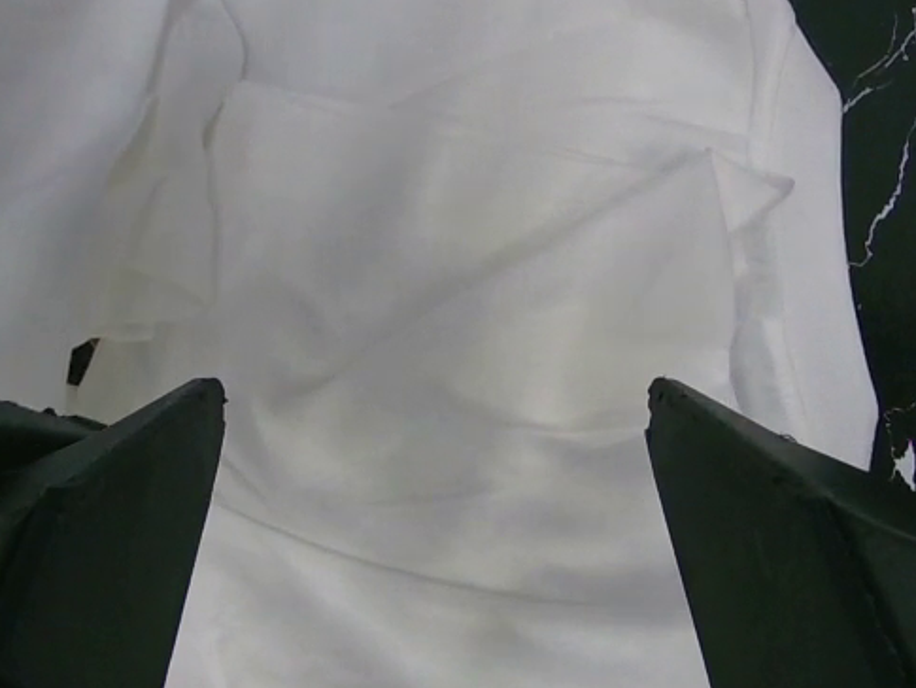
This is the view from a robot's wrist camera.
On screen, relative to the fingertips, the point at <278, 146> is higher.
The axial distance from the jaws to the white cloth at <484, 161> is 11.8 centimeters.
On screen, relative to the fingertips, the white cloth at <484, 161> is higher.
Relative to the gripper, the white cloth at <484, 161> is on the right.
